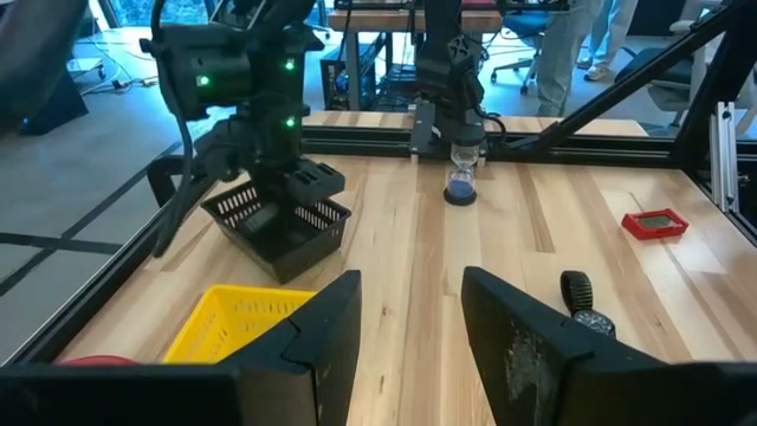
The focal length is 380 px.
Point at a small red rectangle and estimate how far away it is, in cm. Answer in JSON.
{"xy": [634, 219], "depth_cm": 46.6}
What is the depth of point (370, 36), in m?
2.300
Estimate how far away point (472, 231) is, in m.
0.485
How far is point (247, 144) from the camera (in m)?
0.375
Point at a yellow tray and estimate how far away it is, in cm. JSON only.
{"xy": [238, 312], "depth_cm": 35.5}
